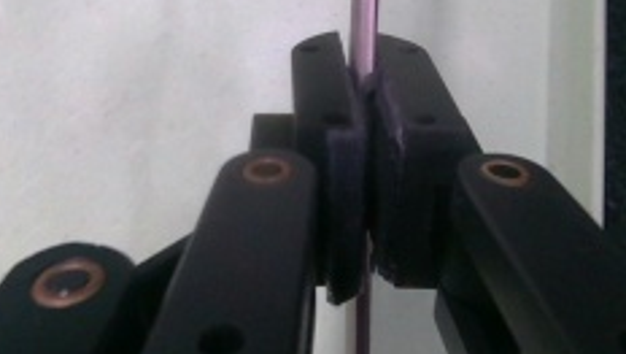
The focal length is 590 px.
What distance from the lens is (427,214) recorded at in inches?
3.38

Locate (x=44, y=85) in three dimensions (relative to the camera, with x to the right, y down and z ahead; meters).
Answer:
(-0.071, -0.024, 0.154)

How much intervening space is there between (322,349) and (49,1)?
11.8 cm

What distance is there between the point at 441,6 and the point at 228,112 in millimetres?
66

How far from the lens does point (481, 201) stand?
73mm

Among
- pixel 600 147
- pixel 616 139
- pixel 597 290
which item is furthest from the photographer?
pixel 616 139

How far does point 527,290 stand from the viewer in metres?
0.061

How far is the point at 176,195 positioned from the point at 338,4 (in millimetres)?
68

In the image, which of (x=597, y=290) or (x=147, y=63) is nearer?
(x=597, y=290)

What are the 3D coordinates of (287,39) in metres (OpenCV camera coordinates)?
(-0.007, -0.038, 0.159)

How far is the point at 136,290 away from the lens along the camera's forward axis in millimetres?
65

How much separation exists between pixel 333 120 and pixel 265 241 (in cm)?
2.6

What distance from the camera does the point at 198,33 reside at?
0.517 ft

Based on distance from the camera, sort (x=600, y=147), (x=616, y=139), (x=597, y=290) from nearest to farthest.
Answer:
(x=597, y=290) → (x=600, y=147) → (x=616, y=139)

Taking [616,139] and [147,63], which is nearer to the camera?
[147,63]

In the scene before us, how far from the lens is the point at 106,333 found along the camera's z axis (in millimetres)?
58

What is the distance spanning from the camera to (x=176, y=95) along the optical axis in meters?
0.156

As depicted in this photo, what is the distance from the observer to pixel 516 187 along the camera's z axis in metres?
0.076

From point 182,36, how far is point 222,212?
10.0cm

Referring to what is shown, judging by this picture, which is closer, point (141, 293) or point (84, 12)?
point (141, 293)

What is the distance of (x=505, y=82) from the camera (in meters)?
0.161

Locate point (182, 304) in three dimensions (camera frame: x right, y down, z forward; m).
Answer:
(-0.013, 0.012, 0.058)

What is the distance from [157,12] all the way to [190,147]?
38 millimetres
